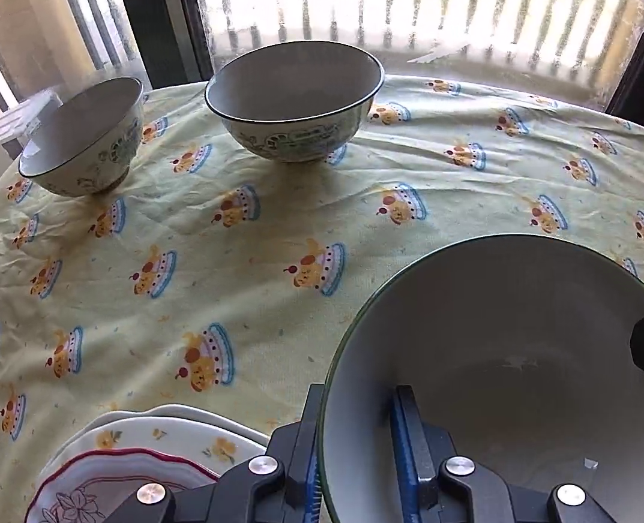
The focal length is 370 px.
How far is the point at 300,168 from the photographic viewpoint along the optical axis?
283mm

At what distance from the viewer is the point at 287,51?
0.277 meters

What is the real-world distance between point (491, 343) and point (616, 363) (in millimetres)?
50

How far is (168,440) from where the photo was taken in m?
0.141

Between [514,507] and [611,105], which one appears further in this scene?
[611,105]

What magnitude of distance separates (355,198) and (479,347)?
0.551ft

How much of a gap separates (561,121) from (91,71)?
2.647 meters

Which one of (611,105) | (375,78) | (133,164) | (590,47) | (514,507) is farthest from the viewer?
(590,47)

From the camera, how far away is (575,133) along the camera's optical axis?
306mm

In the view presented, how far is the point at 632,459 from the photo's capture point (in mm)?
81

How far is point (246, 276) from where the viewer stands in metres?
0.232

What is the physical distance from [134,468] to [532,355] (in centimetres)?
16.9

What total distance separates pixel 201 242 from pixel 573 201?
29.7 cm

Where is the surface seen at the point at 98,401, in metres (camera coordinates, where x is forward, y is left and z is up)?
(0.192, 0.145, -0.084)

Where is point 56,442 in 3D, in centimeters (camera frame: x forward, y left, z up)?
(17.7, 18.2, -11.2)

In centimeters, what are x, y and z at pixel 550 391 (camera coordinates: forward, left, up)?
(10.9, -8.3, -4.6)

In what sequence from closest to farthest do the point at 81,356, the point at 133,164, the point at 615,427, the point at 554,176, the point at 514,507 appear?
the point at 514,507 → the point at 615,427 → the point at 81,356 → the point at 554,176 → the point at 133,164

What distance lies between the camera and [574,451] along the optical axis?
9.8cm

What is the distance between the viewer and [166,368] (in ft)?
0.651

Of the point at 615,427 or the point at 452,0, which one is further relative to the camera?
the point at 452,0

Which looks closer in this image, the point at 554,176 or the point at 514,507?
the point at 514,507

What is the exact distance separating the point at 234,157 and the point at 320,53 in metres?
0.113

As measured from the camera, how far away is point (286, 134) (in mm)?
218
